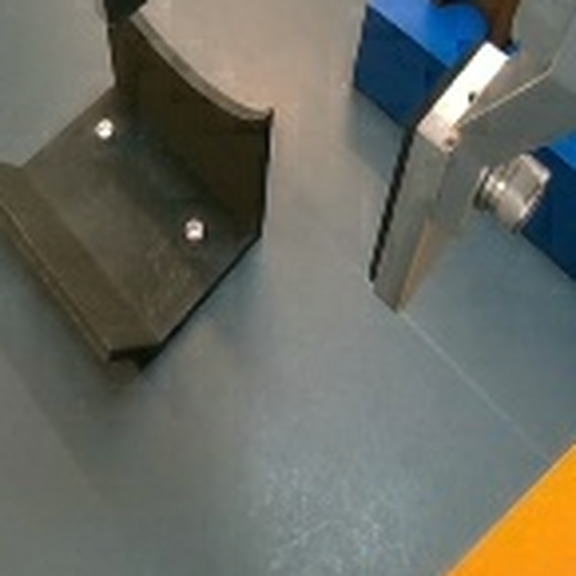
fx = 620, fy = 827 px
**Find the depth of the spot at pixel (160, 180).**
That's 34.5 cm.

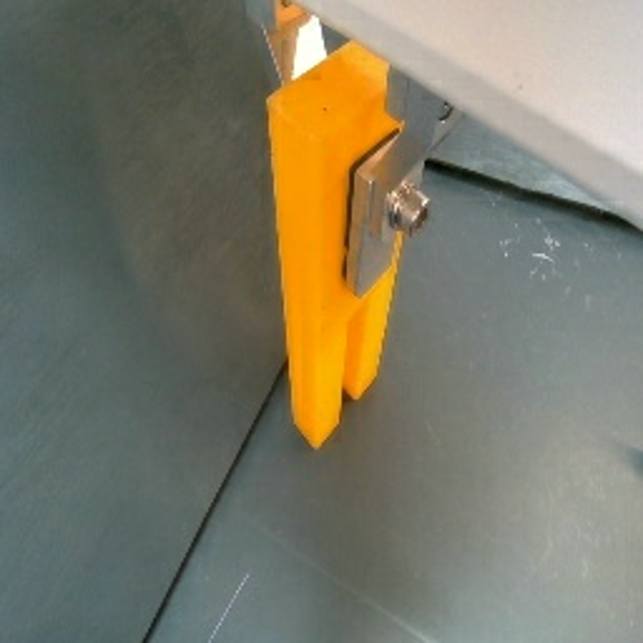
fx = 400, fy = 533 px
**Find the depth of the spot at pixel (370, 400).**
That's 23.3 cm.

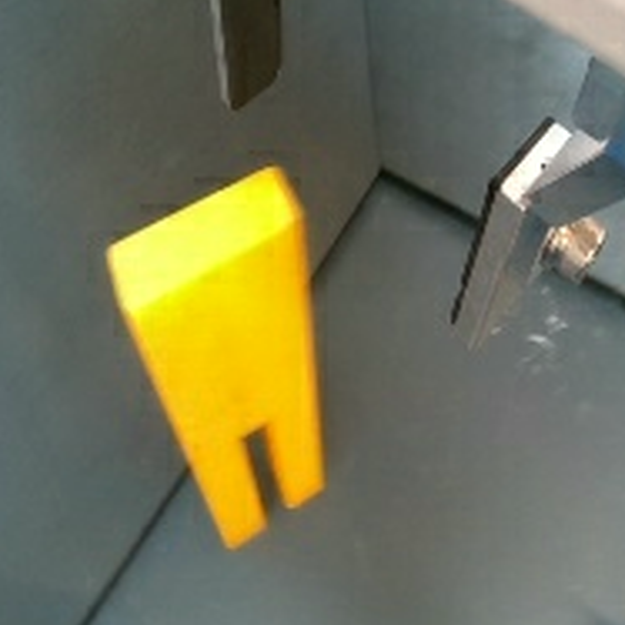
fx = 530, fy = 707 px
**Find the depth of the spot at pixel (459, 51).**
That's 33.6 cm.

